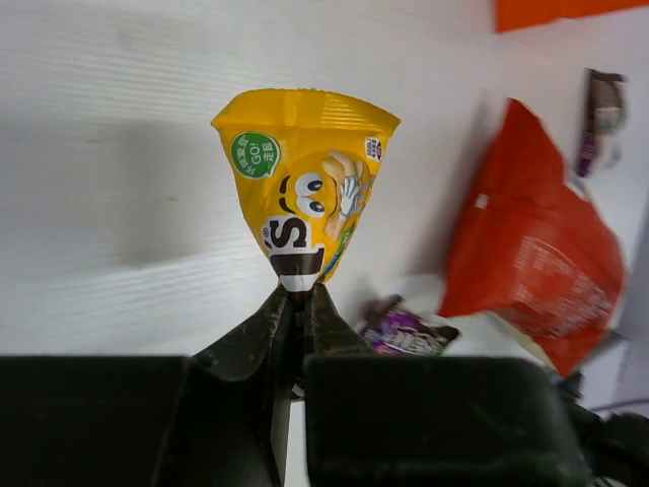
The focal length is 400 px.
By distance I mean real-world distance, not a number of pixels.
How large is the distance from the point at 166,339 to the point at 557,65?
445 millimetres

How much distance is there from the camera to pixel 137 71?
19.6 cm

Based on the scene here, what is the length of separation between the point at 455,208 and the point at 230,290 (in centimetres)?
22.3

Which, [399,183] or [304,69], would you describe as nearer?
[304,69]

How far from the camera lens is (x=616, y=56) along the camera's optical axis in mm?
468

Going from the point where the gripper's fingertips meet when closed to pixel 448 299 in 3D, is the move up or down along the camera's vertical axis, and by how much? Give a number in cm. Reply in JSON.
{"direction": "down", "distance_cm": 2.4}

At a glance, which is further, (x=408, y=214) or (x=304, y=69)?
(x=408, y=214)

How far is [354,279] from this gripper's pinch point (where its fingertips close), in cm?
16.9

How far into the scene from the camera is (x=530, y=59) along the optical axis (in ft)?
1.231

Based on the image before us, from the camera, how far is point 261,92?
0.126 metres

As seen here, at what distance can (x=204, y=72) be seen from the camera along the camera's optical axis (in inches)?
8.42

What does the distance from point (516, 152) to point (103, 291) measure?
31.8 centimetres

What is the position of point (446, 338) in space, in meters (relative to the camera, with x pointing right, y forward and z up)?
(0.120, 0.368, -0.084)

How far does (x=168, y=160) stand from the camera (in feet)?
0.704

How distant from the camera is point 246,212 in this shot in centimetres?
12.8

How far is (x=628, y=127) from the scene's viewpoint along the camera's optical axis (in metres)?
0.534

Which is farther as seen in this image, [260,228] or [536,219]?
[536,219]

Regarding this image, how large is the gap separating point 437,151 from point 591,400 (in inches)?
26.45

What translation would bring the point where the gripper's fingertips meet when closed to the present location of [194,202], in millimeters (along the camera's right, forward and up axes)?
(-65, 79, 43)

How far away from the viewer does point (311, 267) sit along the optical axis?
0.126 meters

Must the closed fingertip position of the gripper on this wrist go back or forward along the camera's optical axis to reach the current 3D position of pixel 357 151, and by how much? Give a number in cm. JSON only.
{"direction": "back", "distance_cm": 1.9}

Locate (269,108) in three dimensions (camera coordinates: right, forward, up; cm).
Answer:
(-1.5, 12.5, 4.4)

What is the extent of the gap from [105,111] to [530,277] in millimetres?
305

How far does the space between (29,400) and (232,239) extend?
21.8 cm

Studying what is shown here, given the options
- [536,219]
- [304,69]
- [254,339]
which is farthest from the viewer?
[536,219]

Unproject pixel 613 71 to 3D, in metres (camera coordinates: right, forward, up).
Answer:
(0.355, 0.472, 0.211)

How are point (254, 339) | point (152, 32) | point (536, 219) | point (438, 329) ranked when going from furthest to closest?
point (438, 329) > point (536, 219) > point (152, 32) > point (254, 339)
